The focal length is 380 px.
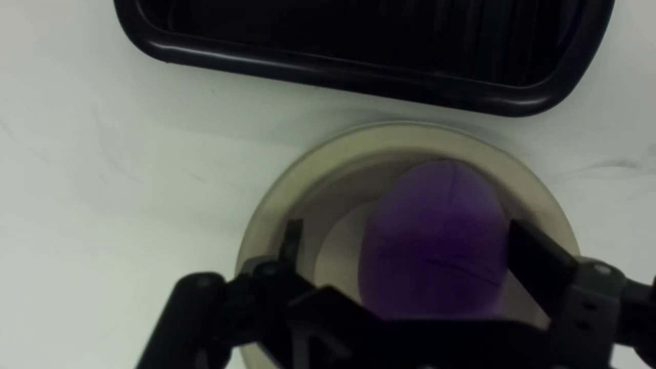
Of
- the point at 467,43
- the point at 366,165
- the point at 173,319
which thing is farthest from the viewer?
the point at 467,43

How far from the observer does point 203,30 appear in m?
0.212

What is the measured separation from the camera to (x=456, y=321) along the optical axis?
0.096m

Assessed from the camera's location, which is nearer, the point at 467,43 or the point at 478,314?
the point at 478,314

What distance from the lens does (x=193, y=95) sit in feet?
0.708

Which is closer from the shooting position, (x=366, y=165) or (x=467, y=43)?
(x=366, y=165)

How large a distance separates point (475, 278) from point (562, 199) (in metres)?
0.111

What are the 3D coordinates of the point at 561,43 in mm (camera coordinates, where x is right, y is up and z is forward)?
(116, 72, 188)

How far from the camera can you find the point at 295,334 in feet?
0.315

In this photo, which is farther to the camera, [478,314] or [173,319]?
[478,314]

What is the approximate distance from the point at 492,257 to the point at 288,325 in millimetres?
80

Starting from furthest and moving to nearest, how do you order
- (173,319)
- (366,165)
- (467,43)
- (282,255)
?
(467,43) > (366,165) > (282,255) > (173,319)

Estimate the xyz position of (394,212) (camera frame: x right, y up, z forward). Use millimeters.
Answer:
(25, -10, 146)

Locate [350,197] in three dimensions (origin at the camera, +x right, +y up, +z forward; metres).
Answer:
(0.011, -0.006, 0.196)

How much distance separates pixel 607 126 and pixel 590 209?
0.047m

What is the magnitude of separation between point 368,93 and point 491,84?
2.38 inches

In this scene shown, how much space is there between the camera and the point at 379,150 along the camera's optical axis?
17.8 centimetres

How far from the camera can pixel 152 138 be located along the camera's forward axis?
21.5cm

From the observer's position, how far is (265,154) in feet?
0.697

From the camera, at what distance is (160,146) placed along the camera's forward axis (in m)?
0.215

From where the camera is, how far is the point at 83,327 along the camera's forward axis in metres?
0.210

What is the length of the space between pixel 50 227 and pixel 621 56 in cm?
33.6

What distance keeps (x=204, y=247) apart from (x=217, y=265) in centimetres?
1.3
